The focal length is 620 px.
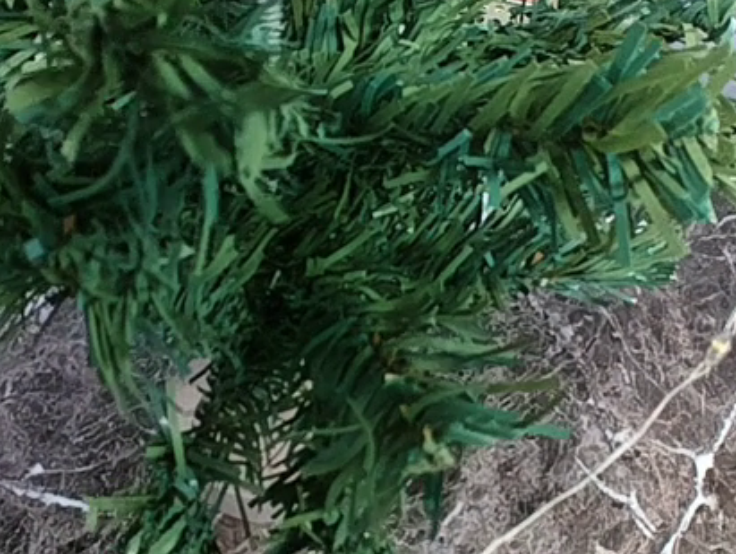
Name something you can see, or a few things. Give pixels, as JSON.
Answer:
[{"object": "thin wire", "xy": [715, 346]}]

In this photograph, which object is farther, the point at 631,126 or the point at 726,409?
the point at 726,409

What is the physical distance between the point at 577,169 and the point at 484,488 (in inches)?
11.33

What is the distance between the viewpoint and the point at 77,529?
0.923 ft

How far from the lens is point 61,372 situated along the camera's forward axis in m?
0.331

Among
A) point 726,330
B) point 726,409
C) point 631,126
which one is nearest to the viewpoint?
point 631,126

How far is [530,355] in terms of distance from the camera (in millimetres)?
389

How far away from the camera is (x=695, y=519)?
33.5 centimetres

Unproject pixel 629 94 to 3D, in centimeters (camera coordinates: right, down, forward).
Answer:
(3.3, -2.3, 7.0)

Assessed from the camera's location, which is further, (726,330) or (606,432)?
(726,330)

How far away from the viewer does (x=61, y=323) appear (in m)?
0.349

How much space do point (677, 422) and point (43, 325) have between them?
16.55 inches

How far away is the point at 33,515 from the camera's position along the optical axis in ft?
0.918

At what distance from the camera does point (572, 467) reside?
1.137 feet

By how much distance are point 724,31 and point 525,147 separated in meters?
0.056

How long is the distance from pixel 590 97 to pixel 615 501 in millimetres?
329

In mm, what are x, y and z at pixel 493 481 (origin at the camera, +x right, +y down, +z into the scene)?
(73, 116, 335)

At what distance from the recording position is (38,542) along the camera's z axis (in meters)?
0.272
